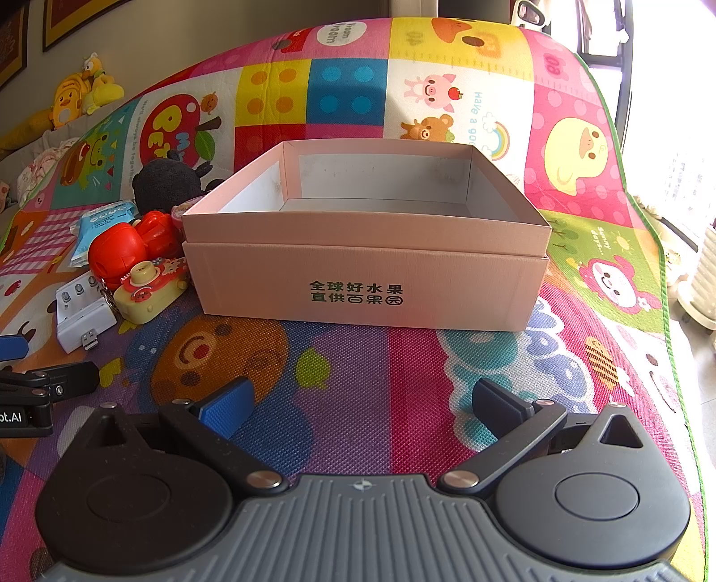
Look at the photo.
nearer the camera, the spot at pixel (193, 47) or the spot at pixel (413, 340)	the spot at pixel (413, 340)
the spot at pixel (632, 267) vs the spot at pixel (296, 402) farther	the spot at pixel (632, 267)
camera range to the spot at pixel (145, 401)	144mm
